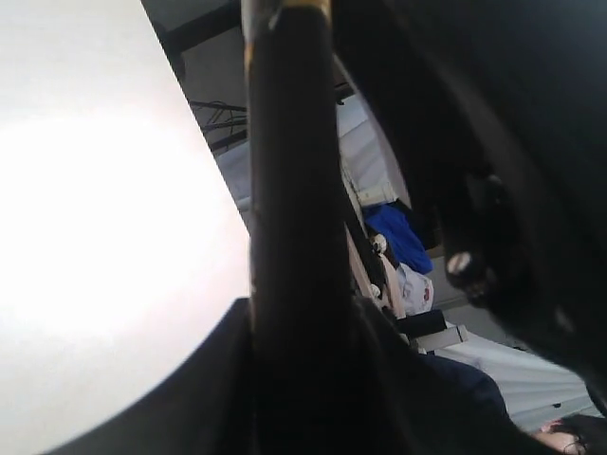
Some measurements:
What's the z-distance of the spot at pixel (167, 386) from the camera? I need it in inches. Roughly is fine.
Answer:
3 inches
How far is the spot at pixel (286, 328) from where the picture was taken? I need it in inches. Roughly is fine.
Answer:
3 inches
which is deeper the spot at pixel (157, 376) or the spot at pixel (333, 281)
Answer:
the spot at pixel (157, 376)
